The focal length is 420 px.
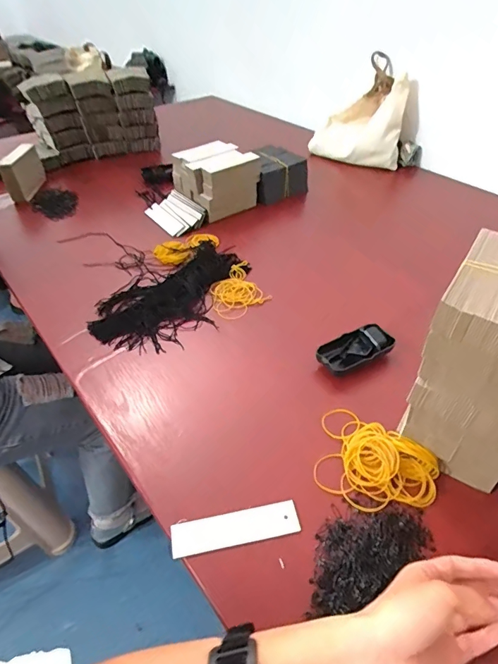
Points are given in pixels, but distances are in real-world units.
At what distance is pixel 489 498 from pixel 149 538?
3.218 feet

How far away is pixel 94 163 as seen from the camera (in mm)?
1091

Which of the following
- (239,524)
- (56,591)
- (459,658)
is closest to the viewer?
(459,658)

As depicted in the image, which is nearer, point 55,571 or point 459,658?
point 459,658

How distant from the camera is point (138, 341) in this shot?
62.0 cm

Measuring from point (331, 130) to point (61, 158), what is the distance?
2.270 ft

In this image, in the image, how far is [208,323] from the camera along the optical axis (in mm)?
637

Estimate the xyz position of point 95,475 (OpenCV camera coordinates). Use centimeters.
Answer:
(-36.4, 34.0, 99.6)

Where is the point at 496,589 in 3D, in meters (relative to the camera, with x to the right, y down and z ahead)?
(0.205, 0.214, 0.348)

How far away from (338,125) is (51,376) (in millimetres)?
910

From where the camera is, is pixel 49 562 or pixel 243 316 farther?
pixel 49 562

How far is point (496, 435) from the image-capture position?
1.235 feet

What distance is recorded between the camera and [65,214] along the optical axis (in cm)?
94.0

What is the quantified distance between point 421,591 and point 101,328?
507 millimetres

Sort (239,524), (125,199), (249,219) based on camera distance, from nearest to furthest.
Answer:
(239,524), (249,219), (125,199)

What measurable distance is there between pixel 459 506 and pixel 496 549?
0.152 feet

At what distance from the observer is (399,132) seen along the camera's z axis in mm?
989

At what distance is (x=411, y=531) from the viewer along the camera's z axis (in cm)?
41.6

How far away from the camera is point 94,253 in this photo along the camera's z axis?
967 mm

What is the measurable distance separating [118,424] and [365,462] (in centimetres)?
29.1

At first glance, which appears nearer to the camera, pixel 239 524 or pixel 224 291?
pixel 239 524

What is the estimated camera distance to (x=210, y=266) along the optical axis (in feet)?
2.374

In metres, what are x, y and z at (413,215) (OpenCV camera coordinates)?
(0.430, -0.306, 1.103)
